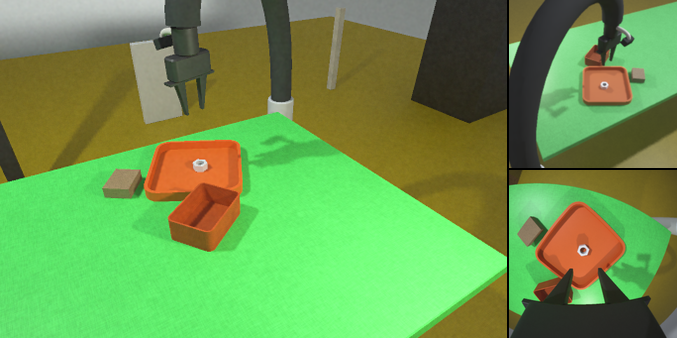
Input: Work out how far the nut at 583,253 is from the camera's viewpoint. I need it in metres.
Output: Approx. 0.285 meters
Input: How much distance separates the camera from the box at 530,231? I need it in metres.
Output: Approx. 0.229 meters
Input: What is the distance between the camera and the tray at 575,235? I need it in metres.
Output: Approx. 0.276 meters
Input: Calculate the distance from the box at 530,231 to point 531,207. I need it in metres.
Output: Approx. 0.089 meters
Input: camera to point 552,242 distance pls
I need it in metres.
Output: Approx. 0.274 meters
